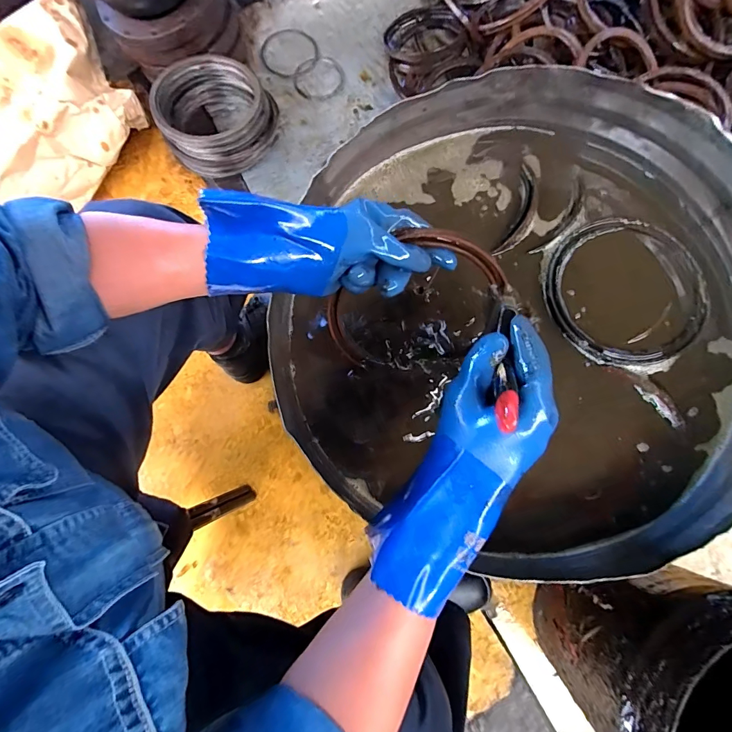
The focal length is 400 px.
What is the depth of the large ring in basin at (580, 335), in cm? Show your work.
Opposite edges: (543, 291), (706, 292)
Physical size ≈ 20.7 cm
Apparent size = √((706 − 543)² + (292 − 291)²) = 163 px
Distance from the camera = focal length × physical size / apparent size = 400 × 20.7 / 163 = 50.8 cm
